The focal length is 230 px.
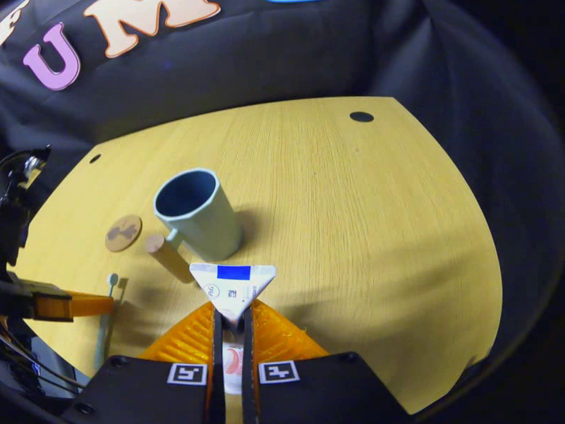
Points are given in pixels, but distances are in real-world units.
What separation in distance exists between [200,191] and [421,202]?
0.314m

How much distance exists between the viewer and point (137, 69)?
0.408m

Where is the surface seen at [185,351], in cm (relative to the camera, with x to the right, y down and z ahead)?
(-3.9, 7.4, 7.8)

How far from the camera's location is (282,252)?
276 mm

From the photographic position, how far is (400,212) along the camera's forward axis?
289 mm

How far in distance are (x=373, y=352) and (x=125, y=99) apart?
856 millimetres

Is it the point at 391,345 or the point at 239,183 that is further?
the point at 239,183

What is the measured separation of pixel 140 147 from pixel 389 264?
65.4 cm

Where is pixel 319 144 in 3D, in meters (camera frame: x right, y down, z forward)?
(0.075, -0.142, 0.406)

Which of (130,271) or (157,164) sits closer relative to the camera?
(130,271)

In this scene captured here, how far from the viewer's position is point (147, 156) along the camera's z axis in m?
0.479

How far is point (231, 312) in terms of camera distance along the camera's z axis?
0.387ft

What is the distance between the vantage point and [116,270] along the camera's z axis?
0.914ft

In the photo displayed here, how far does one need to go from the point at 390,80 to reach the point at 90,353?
3.151 feet

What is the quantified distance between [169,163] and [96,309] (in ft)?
1.216

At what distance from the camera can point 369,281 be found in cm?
23.6

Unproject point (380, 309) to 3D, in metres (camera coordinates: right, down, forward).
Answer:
(0.115, 0.119, 0.212)

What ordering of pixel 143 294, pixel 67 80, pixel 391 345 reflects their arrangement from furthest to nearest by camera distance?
pixel 67 80 → pixel 143 294 → pixel 391 345

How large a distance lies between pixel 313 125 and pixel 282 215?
0.877ft

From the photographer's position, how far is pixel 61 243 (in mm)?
325

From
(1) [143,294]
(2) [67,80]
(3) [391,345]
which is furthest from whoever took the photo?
(2) [67,80]

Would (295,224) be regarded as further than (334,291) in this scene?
Yes

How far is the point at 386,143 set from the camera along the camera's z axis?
15.24 inches
